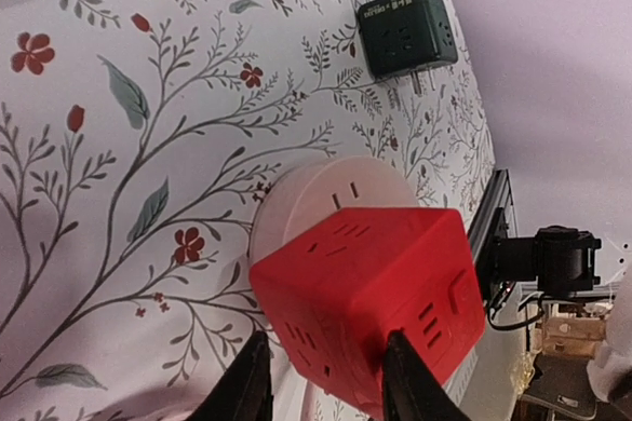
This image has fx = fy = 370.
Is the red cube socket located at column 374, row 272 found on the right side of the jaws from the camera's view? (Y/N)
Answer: Y
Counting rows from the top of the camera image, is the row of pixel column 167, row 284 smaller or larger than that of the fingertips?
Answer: smaller
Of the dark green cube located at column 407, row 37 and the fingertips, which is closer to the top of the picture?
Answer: the dark green cube located at column 407, row 37
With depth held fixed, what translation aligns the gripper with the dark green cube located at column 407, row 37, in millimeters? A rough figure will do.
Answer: right by 57 millimeters, up by 61 millimeters
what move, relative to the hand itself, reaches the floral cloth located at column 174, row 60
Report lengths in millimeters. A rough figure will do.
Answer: left by 65 millimeters, up by 64 millimeters, forward by 86 millimeters
